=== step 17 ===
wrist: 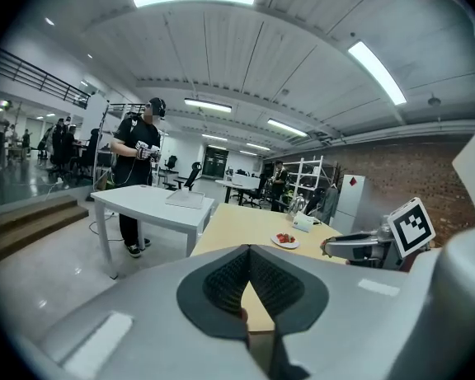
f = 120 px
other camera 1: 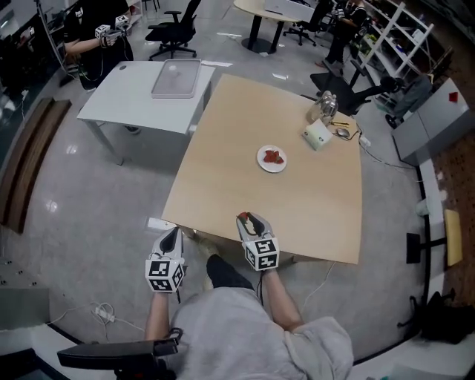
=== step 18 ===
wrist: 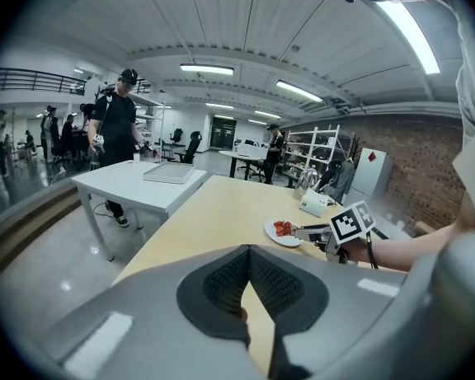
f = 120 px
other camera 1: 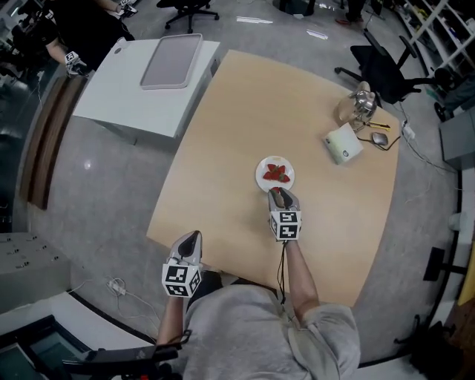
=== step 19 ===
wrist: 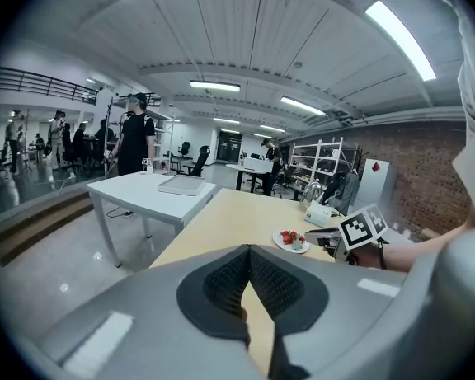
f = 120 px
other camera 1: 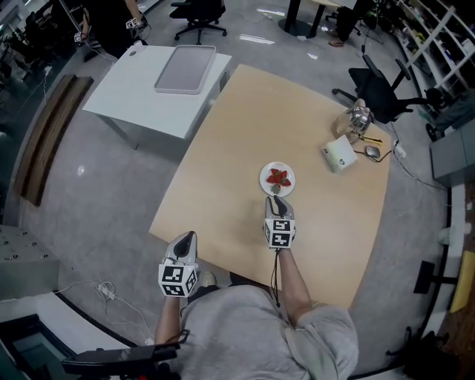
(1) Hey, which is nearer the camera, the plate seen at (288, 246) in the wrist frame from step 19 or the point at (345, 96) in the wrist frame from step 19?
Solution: The plate seen at (288, 246) in the wrist frame from step 19.
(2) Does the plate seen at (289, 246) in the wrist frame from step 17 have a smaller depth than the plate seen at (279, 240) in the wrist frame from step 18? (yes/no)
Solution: No.
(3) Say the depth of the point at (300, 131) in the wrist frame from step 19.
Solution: 15 ft.
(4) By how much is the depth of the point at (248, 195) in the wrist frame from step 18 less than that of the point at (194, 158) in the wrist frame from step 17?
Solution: 15 ft.
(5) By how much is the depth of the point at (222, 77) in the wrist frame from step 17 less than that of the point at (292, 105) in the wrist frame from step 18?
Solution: 5 ft.
